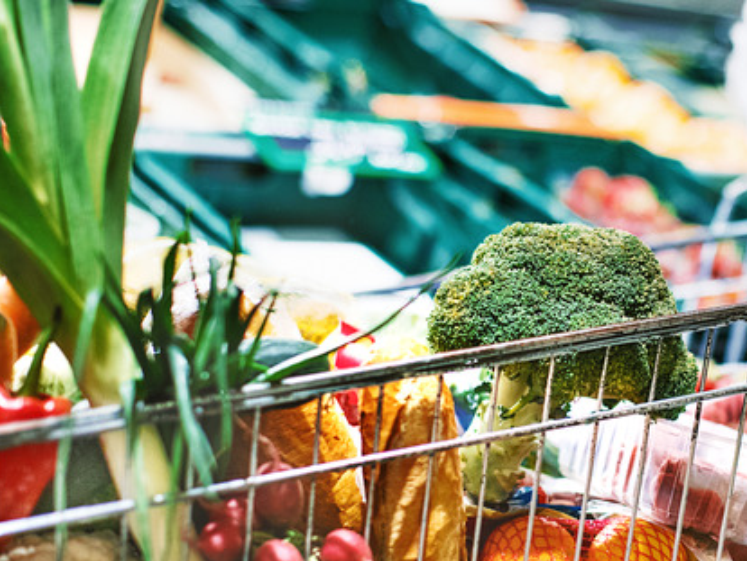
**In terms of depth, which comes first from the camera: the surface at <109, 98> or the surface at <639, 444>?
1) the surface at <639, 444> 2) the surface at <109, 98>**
2) the surface at <109, 98>

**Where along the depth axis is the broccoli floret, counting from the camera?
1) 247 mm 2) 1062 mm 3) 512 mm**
2) 1062 mm

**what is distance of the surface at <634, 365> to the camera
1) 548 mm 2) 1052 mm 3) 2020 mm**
2) 1052 mm

